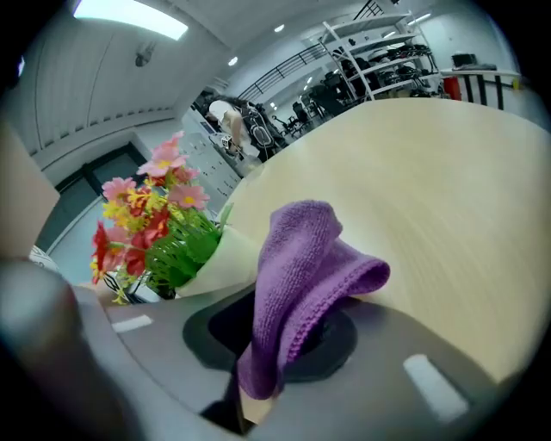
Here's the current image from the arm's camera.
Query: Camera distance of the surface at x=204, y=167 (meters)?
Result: 1.915 m
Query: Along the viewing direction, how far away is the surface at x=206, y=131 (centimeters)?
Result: 309.4 cm
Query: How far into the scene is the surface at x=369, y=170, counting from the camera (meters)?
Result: 0.216 m
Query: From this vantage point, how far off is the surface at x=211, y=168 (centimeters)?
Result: 205.6 cm
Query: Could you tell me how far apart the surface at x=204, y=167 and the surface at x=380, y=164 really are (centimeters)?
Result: 227.6 cm
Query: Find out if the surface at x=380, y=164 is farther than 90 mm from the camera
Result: yes
